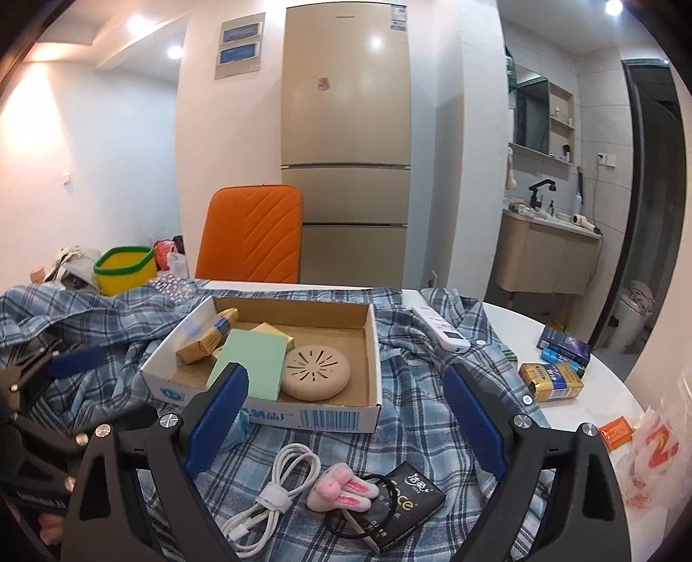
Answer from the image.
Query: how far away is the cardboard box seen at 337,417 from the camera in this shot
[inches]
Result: Roughly 8.0 in
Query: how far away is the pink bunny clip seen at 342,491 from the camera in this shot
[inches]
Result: Roughly 5.7 in
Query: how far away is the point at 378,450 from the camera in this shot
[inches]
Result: Roughly 8.0 in
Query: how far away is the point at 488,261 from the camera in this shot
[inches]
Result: Roughly 46.8 in
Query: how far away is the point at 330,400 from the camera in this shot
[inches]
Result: Roughly 9.9 in
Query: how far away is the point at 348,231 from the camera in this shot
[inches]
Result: Roughly 42.9 in
